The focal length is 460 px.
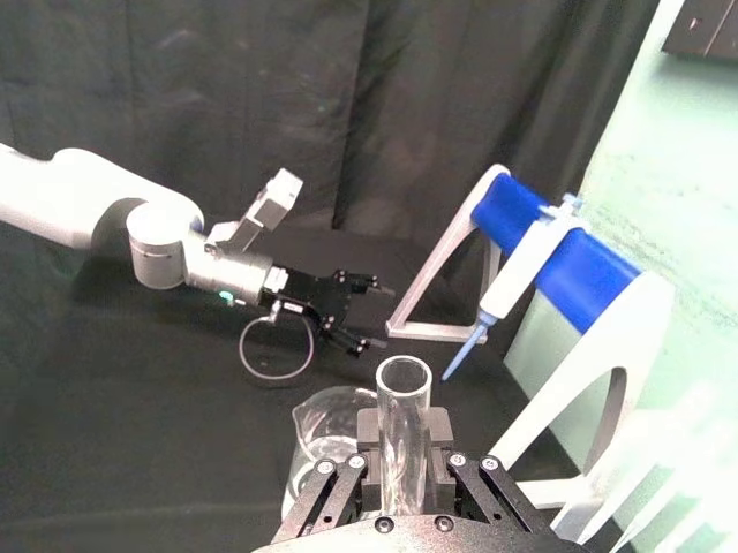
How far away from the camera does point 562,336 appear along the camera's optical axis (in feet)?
3.15

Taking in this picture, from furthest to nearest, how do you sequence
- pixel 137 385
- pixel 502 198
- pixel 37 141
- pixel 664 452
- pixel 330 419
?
pixel 37 141
pixel 502 198
pixel 137 385
pixel 330 419
pixel 664 452

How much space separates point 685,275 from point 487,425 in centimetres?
43.6

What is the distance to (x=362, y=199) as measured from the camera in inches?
37.72

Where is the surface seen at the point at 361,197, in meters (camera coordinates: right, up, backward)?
(-0.014, 0.168, -0.954)

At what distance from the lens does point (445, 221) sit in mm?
1008

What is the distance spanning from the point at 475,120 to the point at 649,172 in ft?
1.08

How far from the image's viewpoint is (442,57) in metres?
0.83

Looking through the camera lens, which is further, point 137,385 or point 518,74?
point 518,74

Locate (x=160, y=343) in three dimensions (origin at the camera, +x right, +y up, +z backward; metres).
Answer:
(-0.250, -0.081, -0.546)

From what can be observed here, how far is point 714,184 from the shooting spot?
0.69 meters

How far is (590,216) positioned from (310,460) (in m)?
0.82

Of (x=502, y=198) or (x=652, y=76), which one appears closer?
(x=502, y=198)

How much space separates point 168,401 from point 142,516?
12.7 cm

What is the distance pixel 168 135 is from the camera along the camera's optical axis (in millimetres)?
816

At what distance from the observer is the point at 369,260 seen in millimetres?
874

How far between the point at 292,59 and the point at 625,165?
64.3cm

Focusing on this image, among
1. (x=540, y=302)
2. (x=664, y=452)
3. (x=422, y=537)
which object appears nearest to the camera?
(x=422, y=537)

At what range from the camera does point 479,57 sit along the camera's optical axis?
2.739 feet

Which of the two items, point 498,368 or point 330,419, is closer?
point 330,419

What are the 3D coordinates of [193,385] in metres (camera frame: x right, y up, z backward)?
(-0.195, -0.121, -0.504)

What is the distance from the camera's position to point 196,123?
0.81 meters

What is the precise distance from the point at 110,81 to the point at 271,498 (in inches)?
28.65
